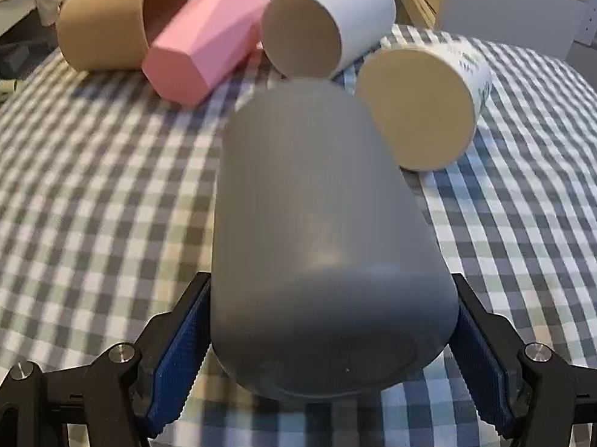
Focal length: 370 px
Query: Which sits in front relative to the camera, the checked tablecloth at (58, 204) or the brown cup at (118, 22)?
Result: checked tablecloth
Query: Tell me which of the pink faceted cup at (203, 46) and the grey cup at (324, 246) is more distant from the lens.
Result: pink faceted cup
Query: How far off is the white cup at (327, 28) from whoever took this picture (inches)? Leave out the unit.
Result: 8.8
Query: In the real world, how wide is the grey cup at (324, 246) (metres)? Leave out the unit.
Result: 0.061
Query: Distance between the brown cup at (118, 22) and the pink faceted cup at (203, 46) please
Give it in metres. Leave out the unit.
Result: 0.072
